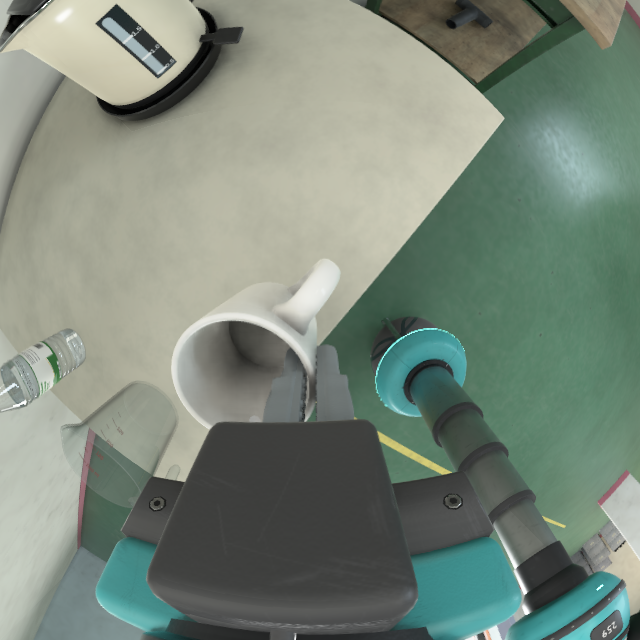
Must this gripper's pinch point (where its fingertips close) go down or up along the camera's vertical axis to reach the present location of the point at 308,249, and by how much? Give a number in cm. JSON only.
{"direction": "up", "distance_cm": 9.8}

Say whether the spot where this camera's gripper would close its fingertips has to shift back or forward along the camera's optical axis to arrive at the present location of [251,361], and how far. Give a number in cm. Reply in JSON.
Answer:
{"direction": "forward", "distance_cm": 6.3}

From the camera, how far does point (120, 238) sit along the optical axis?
0.28 m

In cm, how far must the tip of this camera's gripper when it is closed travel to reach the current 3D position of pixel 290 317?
4.1

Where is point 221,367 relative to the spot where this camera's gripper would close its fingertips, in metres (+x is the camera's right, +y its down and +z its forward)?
(-0.067, 0.011, 0.025)

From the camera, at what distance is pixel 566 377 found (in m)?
1.43

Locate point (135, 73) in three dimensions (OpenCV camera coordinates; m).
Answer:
(-0.181, -0.242, 0.152)

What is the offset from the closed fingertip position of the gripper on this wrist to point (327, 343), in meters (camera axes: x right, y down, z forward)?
(0.040, 0.086, 1.129)

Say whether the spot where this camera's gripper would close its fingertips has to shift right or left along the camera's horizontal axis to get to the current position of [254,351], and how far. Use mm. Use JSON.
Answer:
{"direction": "left", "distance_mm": 50}

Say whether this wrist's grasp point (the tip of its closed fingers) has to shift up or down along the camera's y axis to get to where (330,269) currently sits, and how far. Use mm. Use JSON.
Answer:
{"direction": "up", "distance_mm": 49}

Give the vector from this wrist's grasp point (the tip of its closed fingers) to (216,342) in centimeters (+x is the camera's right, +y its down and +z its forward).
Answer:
(-7.1, -0.7, 2.7)

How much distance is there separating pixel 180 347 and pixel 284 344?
104 millimetres

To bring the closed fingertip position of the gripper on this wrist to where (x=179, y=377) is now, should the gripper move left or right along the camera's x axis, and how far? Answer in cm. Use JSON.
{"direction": "left", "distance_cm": 7.3}

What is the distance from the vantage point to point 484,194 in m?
1.08

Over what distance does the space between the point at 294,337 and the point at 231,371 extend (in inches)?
3.68

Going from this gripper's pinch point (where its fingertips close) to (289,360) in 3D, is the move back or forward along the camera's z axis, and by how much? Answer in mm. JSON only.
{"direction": "back", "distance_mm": 21}

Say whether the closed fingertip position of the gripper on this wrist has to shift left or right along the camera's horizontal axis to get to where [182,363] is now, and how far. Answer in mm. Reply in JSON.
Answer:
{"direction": "left", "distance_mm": 71}

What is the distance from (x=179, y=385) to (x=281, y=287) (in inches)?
3.92

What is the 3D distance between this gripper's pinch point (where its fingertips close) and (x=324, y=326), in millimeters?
151

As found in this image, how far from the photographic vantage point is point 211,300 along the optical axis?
30.5 centimetres
